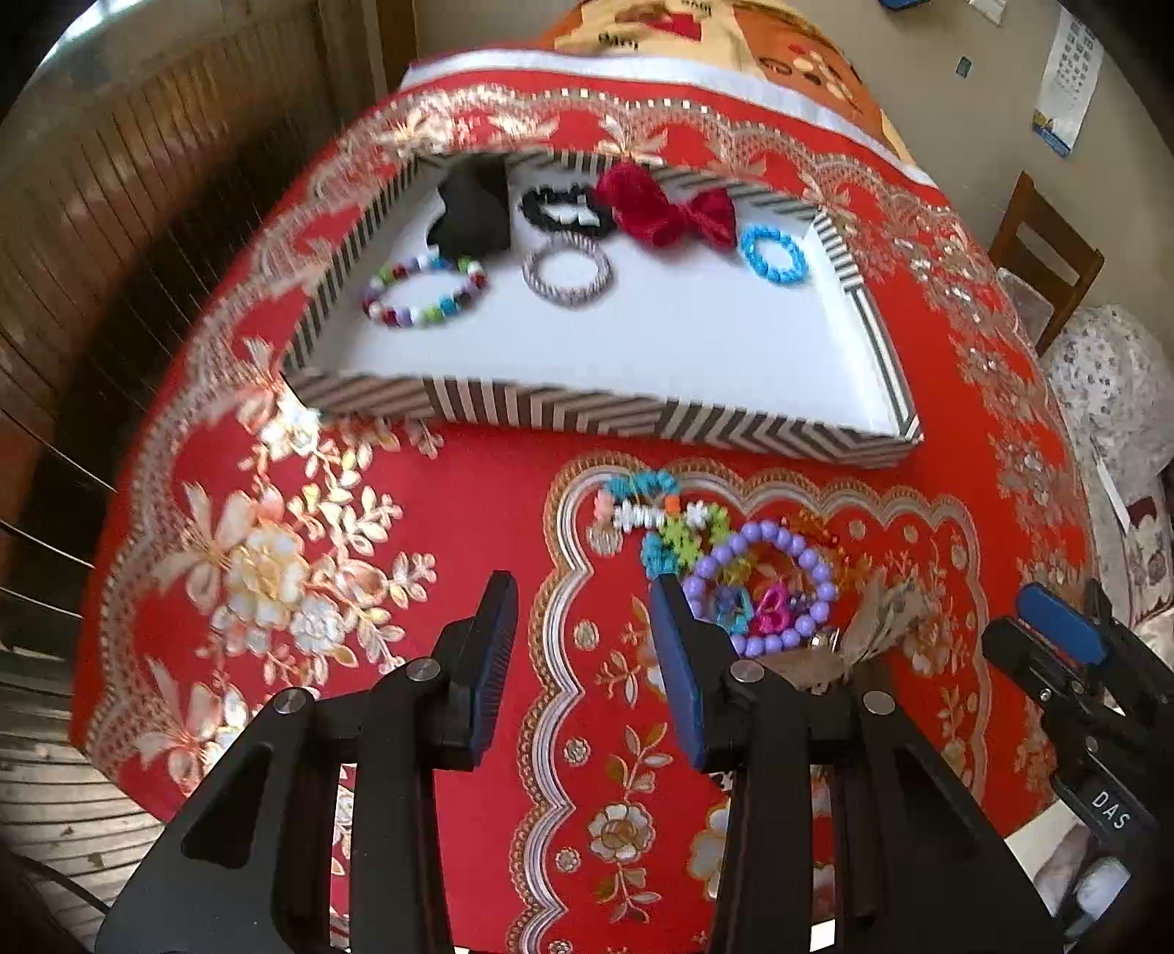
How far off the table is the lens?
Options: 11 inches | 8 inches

8 inches

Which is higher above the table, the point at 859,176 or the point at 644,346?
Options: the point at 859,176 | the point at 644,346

the point at 859,176

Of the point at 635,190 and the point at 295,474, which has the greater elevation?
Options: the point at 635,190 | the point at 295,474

the point at 635,190

